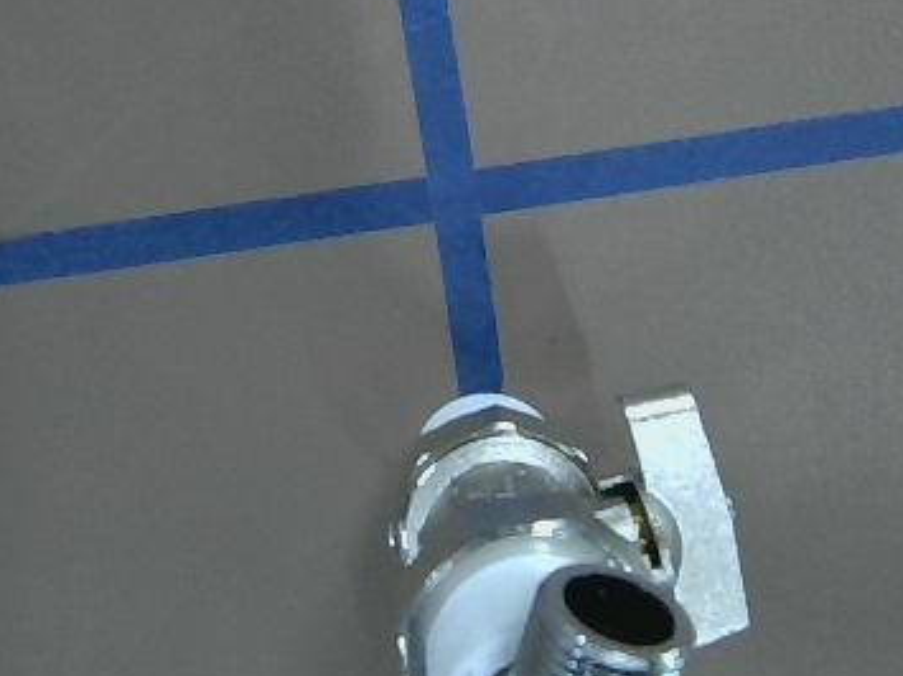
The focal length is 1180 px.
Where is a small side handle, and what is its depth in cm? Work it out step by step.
Location: (695, 501)
Endpoints: (657, 400), (730, 633)
Size in pixels = √((730 − 657)² + (633 − 400)²) = 244 px
True size ≈ 4.7 cm
Distance = focal length × true size / size in pixels = 1180 × 4.7 / 244 = 22.7 cm
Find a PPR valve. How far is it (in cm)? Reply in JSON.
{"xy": [466, 590], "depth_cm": 18.1}
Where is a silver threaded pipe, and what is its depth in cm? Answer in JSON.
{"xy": [606, 654], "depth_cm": 16.2}
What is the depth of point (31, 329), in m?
0.253
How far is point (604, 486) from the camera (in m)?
0.229
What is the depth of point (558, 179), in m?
0.252
